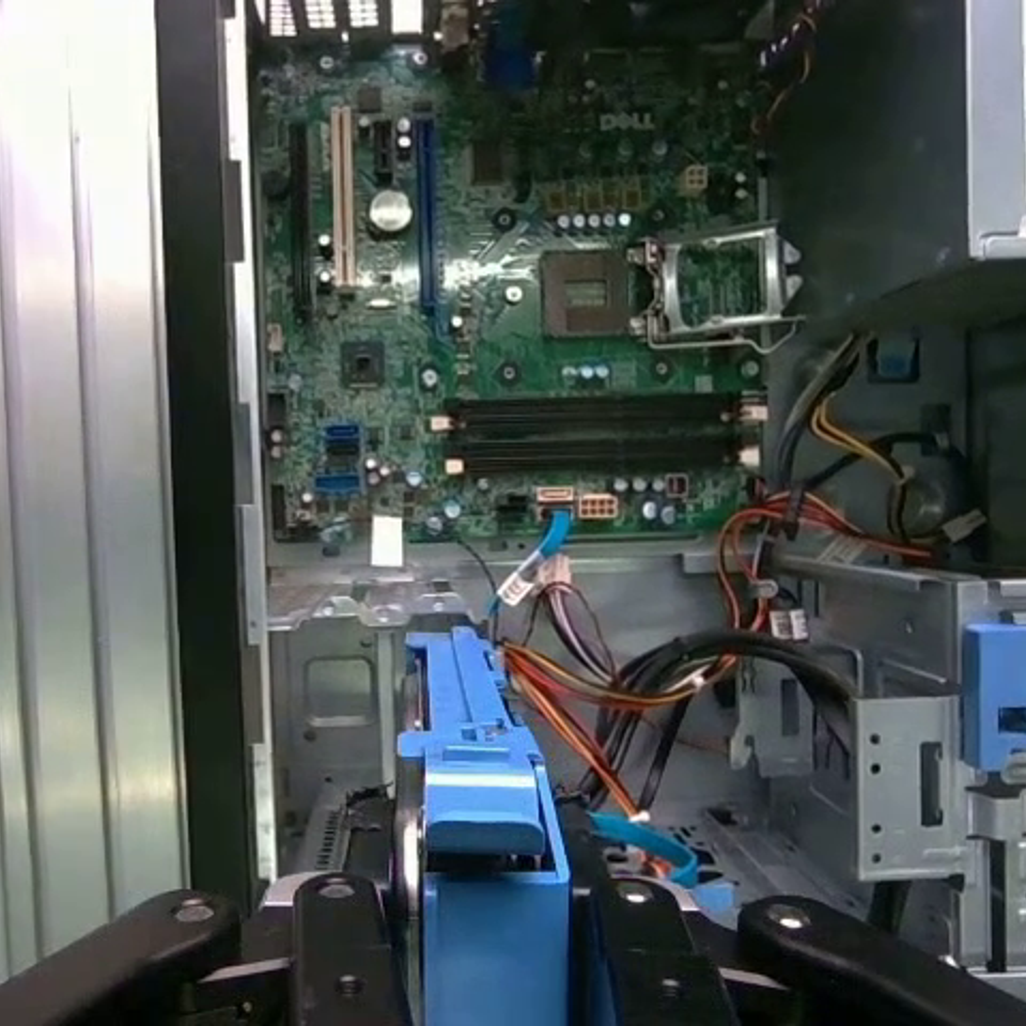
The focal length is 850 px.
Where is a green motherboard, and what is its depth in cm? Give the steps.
Location: (460, 379)
Edge pixels: (510, 92), (510, 535)
Apparent size = 535 - 92 = 443 px
Physical size ≈ 21.7 cm
Distance from the camera = focal length · physical size / apparent size = 850 · 21.7 / 443 = 41.6 cm
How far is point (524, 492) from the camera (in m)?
0.42
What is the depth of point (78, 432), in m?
0.44
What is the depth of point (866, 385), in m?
0.42
